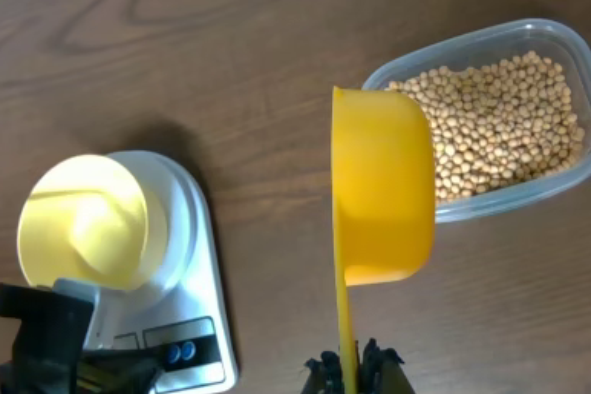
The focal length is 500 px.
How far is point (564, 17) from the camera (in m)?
0.397
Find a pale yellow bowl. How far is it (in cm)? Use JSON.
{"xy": [92, 219], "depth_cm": 42.3}
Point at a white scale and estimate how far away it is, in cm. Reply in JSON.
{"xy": [167, 313], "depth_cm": 41.8}
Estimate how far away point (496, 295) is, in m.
0.377
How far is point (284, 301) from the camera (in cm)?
41.8
